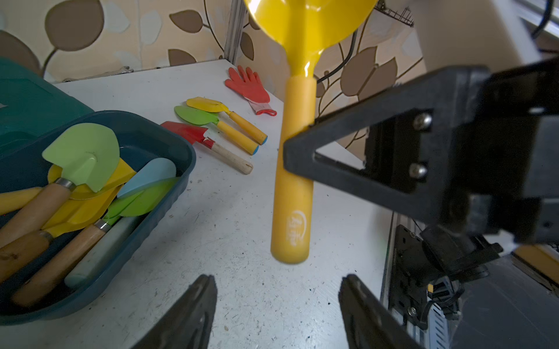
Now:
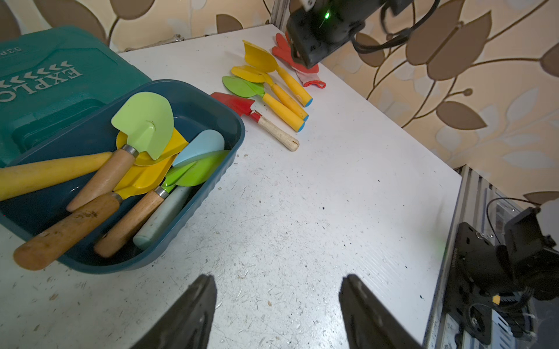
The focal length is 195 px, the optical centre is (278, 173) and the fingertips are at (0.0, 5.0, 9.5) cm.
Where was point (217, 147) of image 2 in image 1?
[167, 174]
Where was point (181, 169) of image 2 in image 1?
[126, 200]
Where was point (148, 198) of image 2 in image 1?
[86, 233]
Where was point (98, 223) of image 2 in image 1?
[19, 266]
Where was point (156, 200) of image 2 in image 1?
[96, 235]
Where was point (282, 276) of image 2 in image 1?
[239, 298]
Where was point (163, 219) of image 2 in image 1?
[103, 253]
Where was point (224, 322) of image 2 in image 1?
out of view
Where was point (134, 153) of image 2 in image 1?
[70, 187]
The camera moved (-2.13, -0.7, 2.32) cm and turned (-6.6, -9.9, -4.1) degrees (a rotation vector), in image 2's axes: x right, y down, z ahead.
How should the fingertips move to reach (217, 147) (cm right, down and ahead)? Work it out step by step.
Same point in image 1: (167, 174)
Lens distortion: small
Without the rotation = (167, 174) rotated by (6.6, 9.9, 4.1) degrees = (208, 146)
Parallax in x = 208 - 217 = -9 px, too small to triangulate
Estimated depth ≈ 32.5 cm
Right of the camera ≈ -10.3 cm
Down from the camera ≈ -4.1 cm
Offset = (right, down, depth) - fingertips = (-10.3, -4.1, 32.5) - (0.0, 5.0, 9.5) = (-10.3, -9.1, 23.0) cm
If I closed now, would that point be between the fingertips? no
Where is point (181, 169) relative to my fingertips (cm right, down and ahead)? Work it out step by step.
Same point in image 1: (126, 200)
Lens distortion: small
Without the rotation = (126, 200) rotated by (6.6, 9.9, 4.1) degrees = (174, 167)
Parallax in x = 174 - 181 = -7 px, too small to triangulate
Estimated depth ≈ 26.8 cm
Right of the camera = (x - centre x) × depth / focal length = (181 - 278) × 26.8 / 195 = -13.3 cm
Down from the camera = (y - centre y) × depth / focal length = (169 - 173) × 26.8 / 195 = -0.5 cm
Offset = (right, down, depth) - fingertips = (-13.3, -0.5, 26.8) - (0.0, 5.0, 9.5) = (-13.3, -5.5, 17.3) cm
If I closed now, would that point be between the fingertips? no
